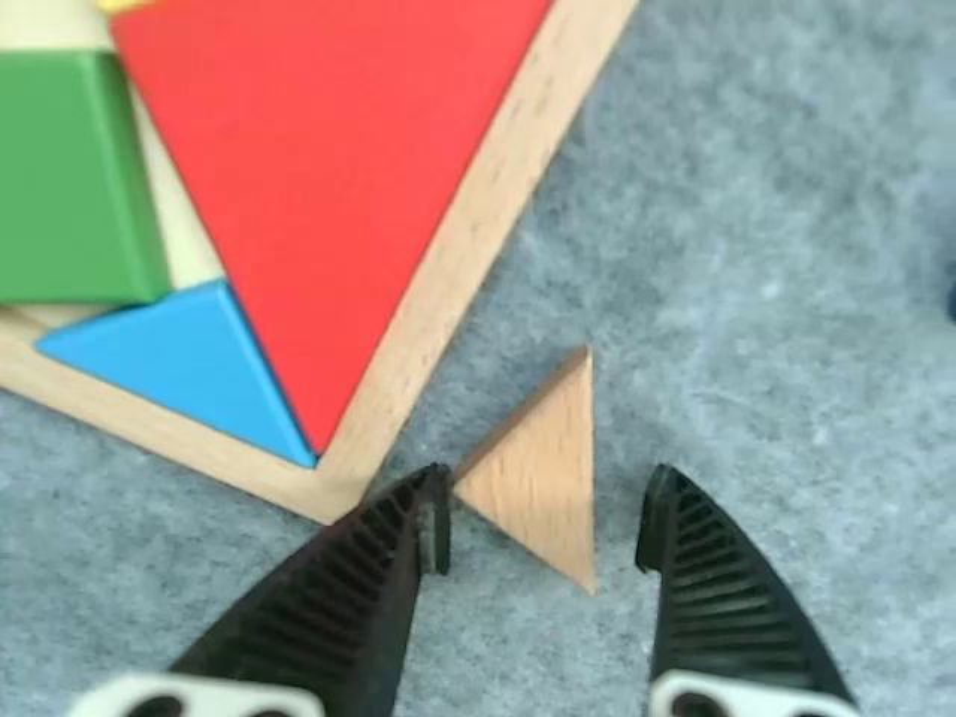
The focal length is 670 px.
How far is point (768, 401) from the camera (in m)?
0.117
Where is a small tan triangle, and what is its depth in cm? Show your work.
Position in the image: (526, 478)
Opposite edges: (457, 472), (591, 470)
Apparent span = √((591 - 457)² + (472 - 470)²) = 134 px
True span ≈ 2.3 cm
Distance from the camera = focal length · true span / apparent span = 670 · 2.3 / 134 = 11.5 cm
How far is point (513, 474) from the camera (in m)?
0.111
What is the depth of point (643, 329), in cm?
11.3
